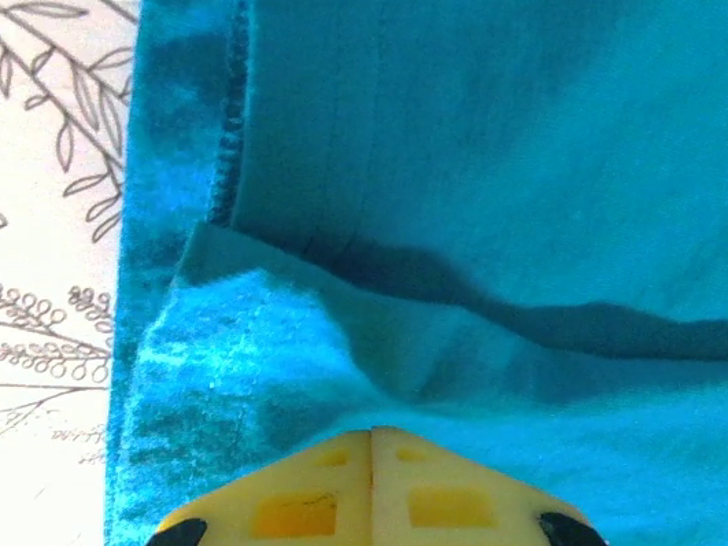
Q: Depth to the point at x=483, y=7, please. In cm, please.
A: Estimated at 8 cm.
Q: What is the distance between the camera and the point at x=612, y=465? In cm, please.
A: The point at x=612, y=465 sits about 12 cm away.
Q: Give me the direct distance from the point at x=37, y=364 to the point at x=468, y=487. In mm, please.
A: It's about 72 mm.
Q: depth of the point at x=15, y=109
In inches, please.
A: About 3 in from the camera.
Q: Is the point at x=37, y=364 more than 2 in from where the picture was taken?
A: yes
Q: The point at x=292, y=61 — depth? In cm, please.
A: Estimated at 8 cm.
